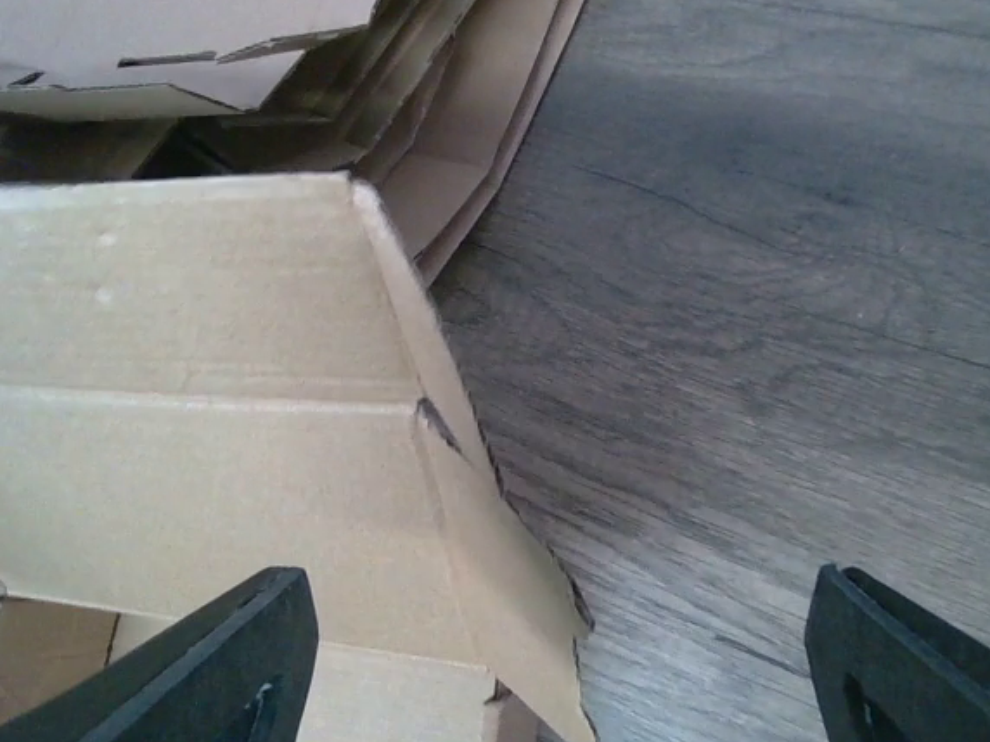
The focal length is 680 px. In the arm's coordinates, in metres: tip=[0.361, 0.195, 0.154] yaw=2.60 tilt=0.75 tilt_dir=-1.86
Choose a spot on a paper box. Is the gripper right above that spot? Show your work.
Paper box: pixel (232, 396)
Spot straight below the gripper: (656, 580)
Error right in the picture ~ -0.075 m
Error up in the picture ~ 0.039 m
Picture right, in the arm's axes = (cos(yaw), sin(yaw)) = (cos(2.60), sin(2.60)) = (-0.857, 0.516)
Picture up, in the arm's axes = (-sin(yaw), cos(yaw)) = (-0.516, -0.857)
Move = error right * picture right + error up * picture up = -0.075 * (-0.857, 0.516) + 0.039 * (-0.516, -0.857) = (0.044, -0.072) m
Target = tip + move = (0.361, 0.195) + (0.044, -0.072) = (0.405, 0.123) m
Length of the move = sqrt(0.044**2 + (-0.072)**2) = 0.084 m
Lined up (within 0.02 m)? 0.084 >= 0.02, so no
